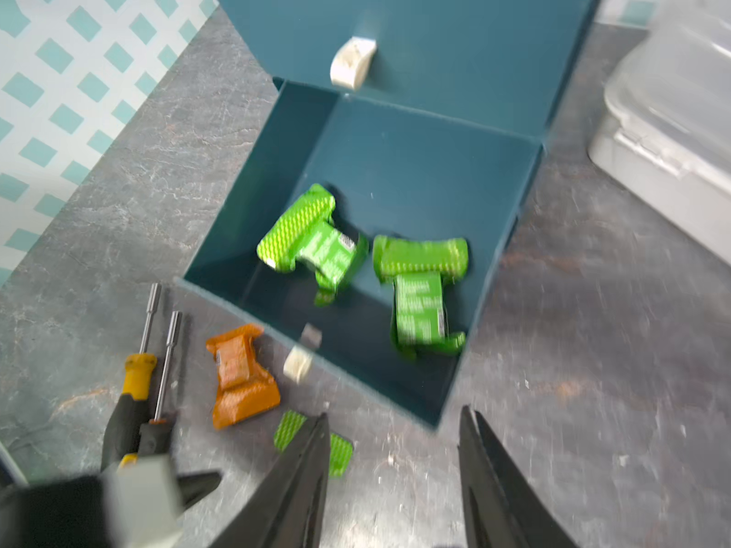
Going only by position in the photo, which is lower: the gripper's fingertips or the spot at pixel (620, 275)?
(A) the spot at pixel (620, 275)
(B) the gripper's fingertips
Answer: B
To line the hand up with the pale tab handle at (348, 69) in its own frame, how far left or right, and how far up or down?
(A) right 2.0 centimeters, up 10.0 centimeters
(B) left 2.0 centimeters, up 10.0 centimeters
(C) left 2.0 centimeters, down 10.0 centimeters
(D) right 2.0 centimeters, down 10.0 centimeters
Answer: B
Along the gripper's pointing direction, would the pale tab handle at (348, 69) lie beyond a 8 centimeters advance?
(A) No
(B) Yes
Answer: B
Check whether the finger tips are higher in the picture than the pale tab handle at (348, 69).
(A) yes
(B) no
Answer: B
